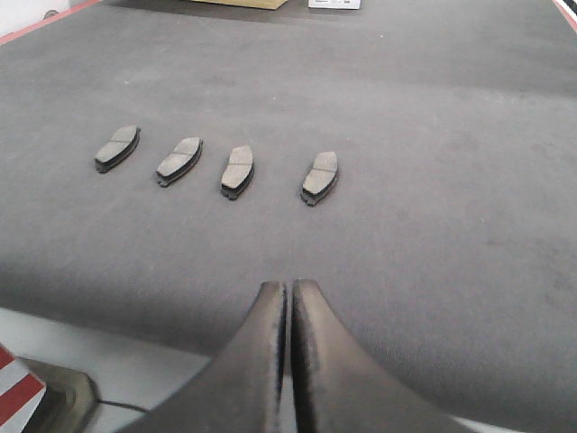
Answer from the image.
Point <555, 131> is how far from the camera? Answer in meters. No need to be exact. 0.69 m
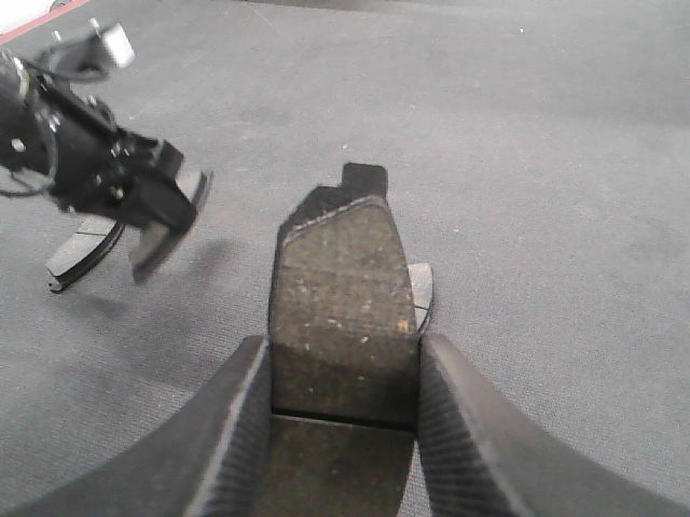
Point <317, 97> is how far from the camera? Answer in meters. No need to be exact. 0.69 m
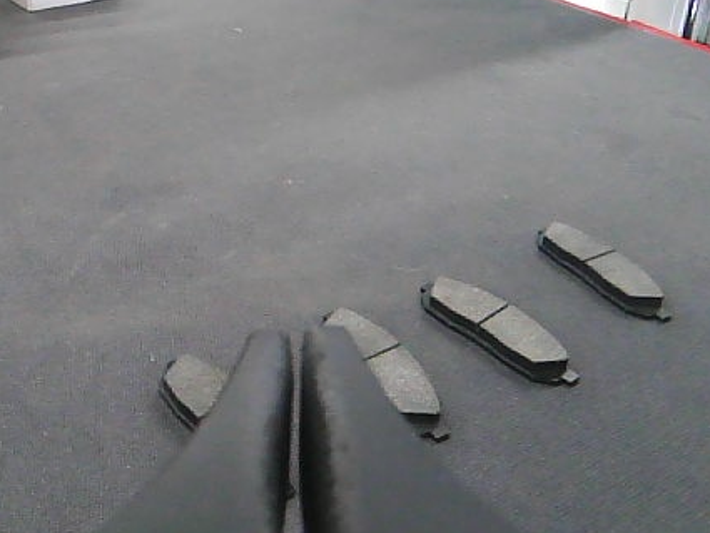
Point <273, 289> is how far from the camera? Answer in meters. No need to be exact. 0.56 m
